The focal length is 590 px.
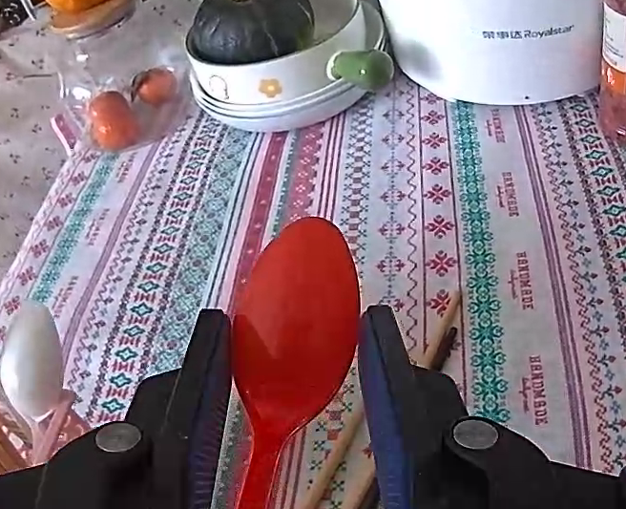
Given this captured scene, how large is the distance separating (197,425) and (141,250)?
345 millimetres

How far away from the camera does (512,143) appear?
1.309ft

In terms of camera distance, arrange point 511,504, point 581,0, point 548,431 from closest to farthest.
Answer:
1. point 511,504
2. point 548,431
3. point 581,0

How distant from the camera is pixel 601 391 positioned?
10.55 inches

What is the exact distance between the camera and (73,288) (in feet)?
1.321

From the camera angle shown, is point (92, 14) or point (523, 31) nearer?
point (523, 31)

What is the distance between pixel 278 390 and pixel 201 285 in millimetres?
269

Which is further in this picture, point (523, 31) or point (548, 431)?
point (523, 31)

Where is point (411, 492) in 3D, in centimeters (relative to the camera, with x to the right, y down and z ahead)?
(1.3, 3.3, 7.5)

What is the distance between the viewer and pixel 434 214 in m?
0.373

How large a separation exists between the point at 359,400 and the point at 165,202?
0.754 ft

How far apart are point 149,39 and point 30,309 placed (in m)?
0.333

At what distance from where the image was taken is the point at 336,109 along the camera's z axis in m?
0.452

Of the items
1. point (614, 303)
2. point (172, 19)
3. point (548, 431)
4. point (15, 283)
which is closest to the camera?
point (548, 431)

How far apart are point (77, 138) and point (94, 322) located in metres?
0.248

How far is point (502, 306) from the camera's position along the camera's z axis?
0.319 m

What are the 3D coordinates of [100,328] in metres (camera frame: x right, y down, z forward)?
(-0.140, 0.052, 0.373)

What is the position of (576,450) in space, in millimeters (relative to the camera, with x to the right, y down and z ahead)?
(125, 97, 252)

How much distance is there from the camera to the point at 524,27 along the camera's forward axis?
353mm

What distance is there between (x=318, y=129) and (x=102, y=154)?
0.204 metres

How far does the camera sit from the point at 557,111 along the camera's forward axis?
40.7 cm

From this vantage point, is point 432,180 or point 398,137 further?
point 398,137

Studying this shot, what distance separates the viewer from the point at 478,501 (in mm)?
73
